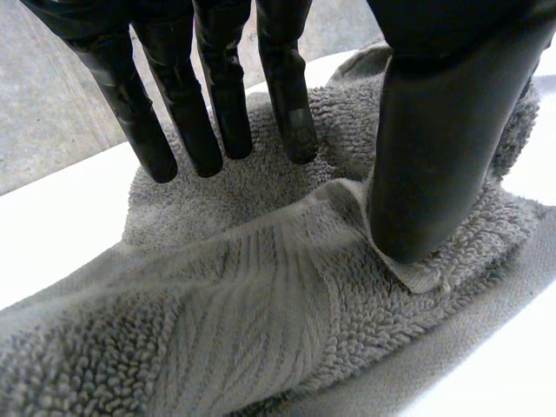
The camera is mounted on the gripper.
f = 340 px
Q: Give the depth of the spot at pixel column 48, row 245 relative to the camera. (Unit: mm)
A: I'd estimate 355 mm.
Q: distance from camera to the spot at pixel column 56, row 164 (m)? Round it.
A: About 0.59 m.
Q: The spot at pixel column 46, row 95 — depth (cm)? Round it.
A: I'd estimate 57 cm.
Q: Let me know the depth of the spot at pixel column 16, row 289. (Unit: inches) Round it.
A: The spot at pixel column 16, row 289 sits about 12 in away.
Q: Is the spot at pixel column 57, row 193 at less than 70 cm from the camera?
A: yes
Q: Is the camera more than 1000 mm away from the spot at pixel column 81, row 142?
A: no
